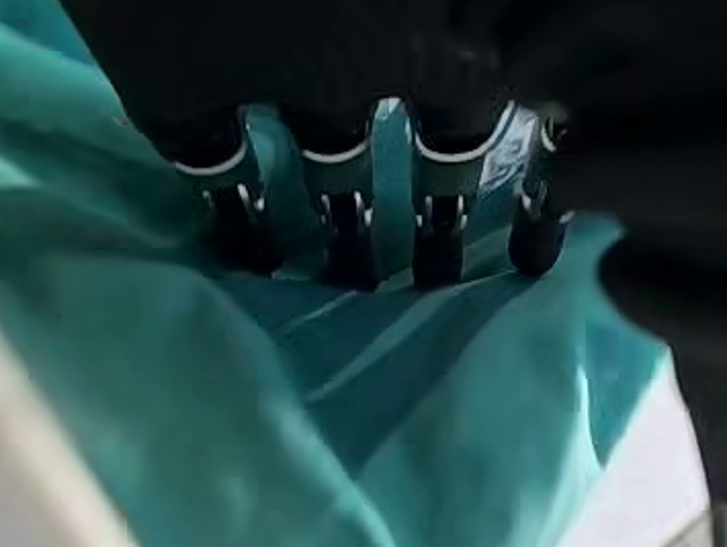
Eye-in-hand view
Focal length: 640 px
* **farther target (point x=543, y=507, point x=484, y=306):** point x=484, y=306
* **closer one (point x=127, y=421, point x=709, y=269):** point x=709, y=269
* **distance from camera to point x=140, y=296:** 5.1 in
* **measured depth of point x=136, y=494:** 4.7 in
